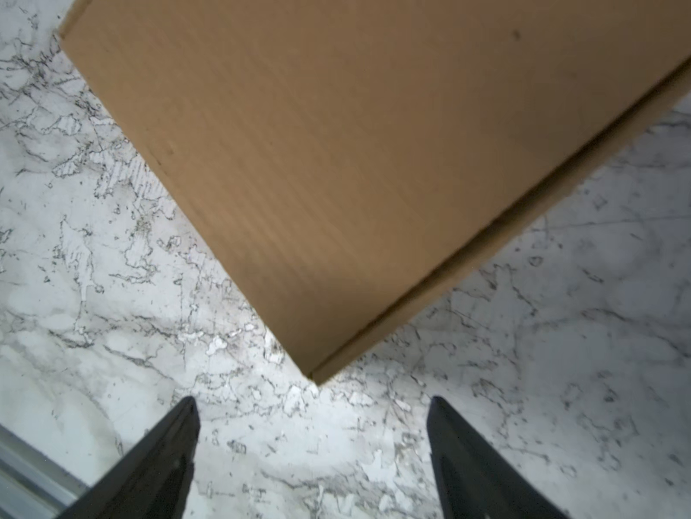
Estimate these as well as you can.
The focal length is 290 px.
Q1. How far is the box at (340, 158) away from pixel (14, 102)? A rough figure will do.
A1. 22 cm

Q2. What's the z-distance of the box at (340, 158) from the camera? A rough figure will do.
A2. 8 cm

Q3. What's the as-the-crow-flies distance from pixel (286, 222) to pixel (366, 281)? A rough figure will do.
A3. 3 cm

Q4. Is pixel (331, 338) at less than 5.1 cm from the camera? (Y/N)
A4. N

